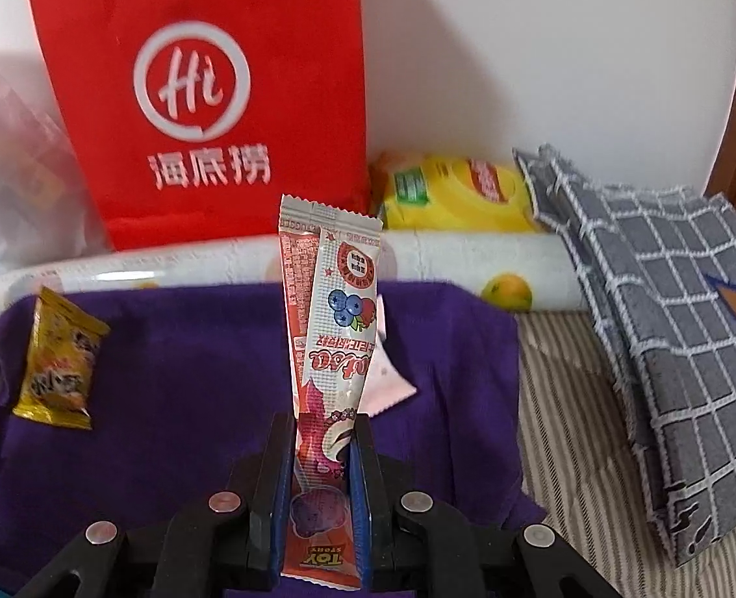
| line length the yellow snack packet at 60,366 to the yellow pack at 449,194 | 302 millimeters |
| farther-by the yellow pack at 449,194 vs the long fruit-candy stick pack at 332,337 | 205 millimeters |
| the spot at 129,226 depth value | 286 millimeters |
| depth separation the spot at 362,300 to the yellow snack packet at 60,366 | 74 millimeters |
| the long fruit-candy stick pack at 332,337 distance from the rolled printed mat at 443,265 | 164 millimeters |
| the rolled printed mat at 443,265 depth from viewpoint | 255 millimeters |
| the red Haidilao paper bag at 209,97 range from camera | 218 millimeters |
